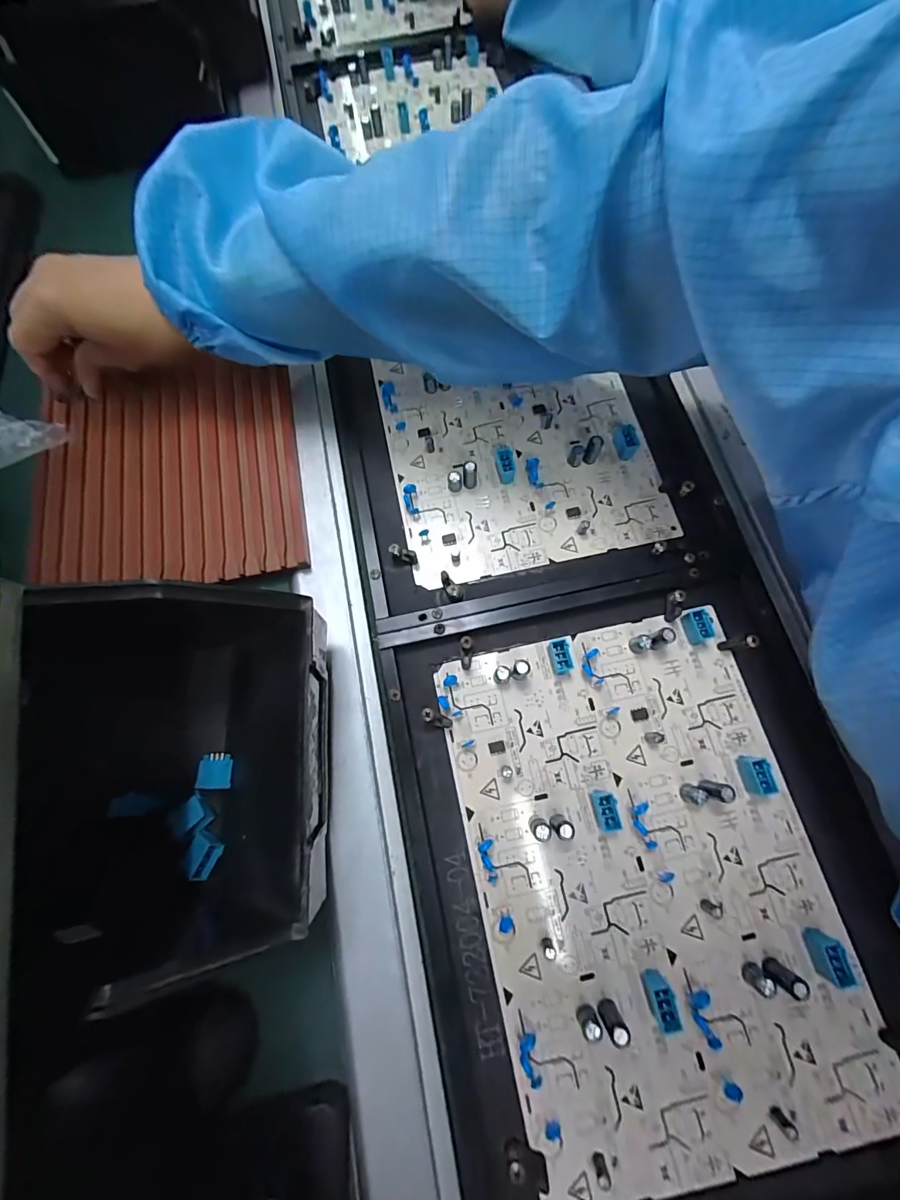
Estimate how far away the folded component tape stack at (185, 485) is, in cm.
30.4
